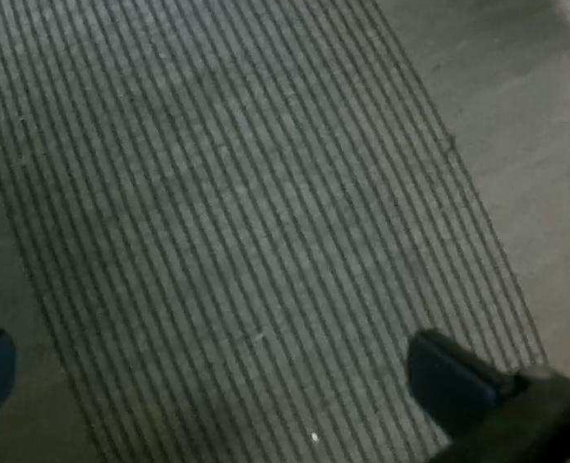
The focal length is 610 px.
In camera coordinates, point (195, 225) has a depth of sixteen inches.
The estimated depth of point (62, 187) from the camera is fifteen inches.
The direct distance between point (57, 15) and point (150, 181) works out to six inches.
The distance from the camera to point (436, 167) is seventeen inches.
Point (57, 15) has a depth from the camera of sixteen inches.
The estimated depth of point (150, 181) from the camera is sixteen inches.
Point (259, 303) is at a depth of fifteen inches.
